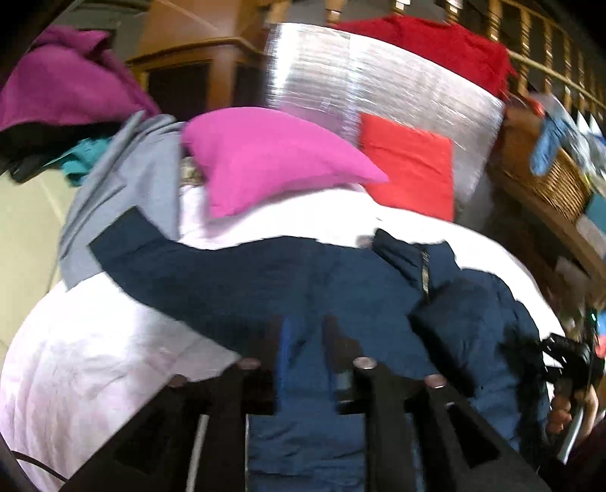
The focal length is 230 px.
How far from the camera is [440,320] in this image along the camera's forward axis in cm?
25.7

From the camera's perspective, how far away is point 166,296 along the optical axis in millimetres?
234

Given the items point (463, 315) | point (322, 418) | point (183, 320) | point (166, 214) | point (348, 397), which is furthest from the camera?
point (166, 214)

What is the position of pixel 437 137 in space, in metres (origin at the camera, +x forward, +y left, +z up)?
(0.714, -0.537, 0.482)

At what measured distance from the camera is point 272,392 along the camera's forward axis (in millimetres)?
68

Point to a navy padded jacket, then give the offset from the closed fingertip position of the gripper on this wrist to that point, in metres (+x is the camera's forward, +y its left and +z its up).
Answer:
[264,287], offset (0.105, 0.038, 0.005)

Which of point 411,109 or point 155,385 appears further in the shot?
point 411,109

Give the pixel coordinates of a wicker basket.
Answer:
(548,177)

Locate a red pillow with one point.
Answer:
(412, 166)

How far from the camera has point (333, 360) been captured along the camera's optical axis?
8.2 cm

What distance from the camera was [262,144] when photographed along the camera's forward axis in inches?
13.73

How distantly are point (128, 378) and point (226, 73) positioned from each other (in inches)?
30.27

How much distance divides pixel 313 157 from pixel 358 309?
266 mm

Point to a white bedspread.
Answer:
[94,359]

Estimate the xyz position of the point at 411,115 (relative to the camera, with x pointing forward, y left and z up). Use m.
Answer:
(0.702, -0.426, 0.557)

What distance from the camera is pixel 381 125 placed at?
2.342ft

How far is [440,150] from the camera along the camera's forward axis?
0.71m

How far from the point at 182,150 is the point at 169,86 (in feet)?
1.30

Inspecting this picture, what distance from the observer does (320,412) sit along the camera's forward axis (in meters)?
0.18

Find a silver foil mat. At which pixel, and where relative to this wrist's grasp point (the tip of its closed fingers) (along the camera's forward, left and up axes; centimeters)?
[378, 76], offset (49.4, -28.3, 70.8)

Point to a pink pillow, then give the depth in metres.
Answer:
(273, 159), 0.346 metres

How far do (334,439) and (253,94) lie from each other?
3.213 feet
